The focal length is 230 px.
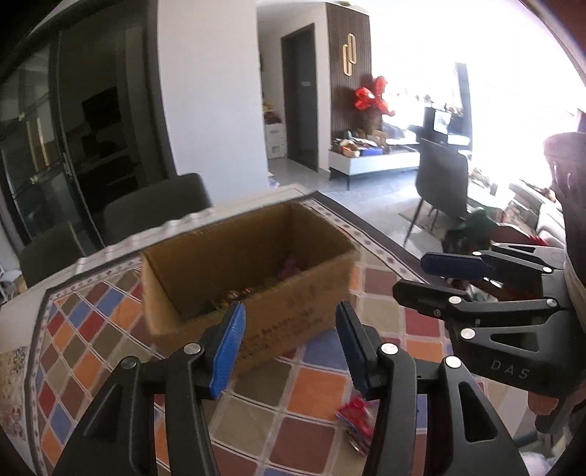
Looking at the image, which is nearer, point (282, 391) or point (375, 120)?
point (282, 391)

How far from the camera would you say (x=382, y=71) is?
2.05 meters

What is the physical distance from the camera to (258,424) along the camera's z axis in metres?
0.22

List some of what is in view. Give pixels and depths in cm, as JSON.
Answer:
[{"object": "open cardboard box", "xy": [293, 307], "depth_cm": 23.2}]

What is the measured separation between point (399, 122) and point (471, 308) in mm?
3461

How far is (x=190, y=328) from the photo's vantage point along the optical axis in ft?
0.57

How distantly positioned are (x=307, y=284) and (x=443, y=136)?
3.81 m

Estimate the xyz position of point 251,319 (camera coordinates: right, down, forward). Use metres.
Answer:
(-0.037, 0.067, 0.207)

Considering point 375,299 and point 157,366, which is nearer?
point 157,366

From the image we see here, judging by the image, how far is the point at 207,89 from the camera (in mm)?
999

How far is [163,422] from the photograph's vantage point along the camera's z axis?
20.2 cm

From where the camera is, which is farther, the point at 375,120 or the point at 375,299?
the point at 375,120

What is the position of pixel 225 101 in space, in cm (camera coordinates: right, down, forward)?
(-38.8, -87.8, 109.7)

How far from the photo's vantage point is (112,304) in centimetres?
36.8

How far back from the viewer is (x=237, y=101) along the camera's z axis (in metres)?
1.13

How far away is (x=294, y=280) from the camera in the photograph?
0.21m

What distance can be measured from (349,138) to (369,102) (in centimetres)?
56.2

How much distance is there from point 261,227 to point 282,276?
9.4 centimetres
